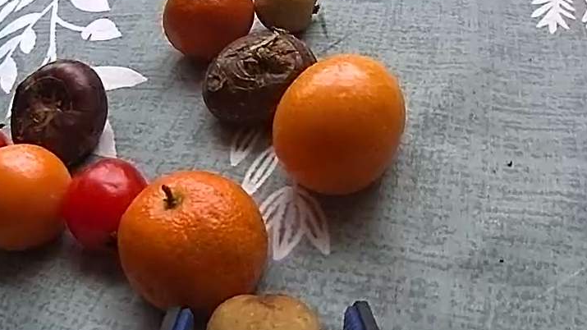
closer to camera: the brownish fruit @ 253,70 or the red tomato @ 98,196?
The red tomato.
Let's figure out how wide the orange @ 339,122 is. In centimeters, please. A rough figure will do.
4 centimeters.
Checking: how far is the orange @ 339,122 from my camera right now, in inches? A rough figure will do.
5 inches.
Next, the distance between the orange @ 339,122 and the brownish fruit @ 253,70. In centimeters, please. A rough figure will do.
5 centimeters.
